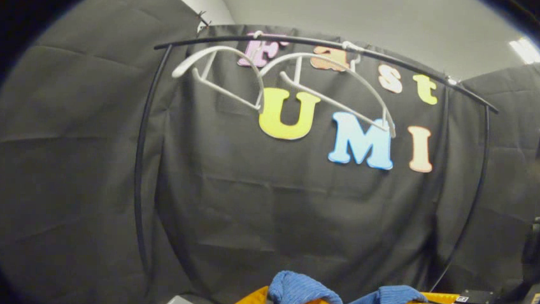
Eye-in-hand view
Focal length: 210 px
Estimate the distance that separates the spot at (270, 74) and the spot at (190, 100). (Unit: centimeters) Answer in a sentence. The distance from the spot at (270, 74) to the spot at (190, 100) is 45.2 centimeters.
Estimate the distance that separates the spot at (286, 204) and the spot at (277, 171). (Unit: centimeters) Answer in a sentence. The distance from the spot at (286, 204) to the spot at (277, 171) is 17.9 centimeters.
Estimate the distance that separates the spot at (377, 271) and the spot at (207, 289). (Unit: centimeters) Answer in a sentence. The distance from the spot at (377, 271) to the spot at (207, 289) is 98.1 centimeters.
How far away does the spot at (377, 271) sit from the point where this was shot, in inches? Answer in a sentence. Relative to the camera, the spot at (377, 271) sits at a depth of 29.8 inches.
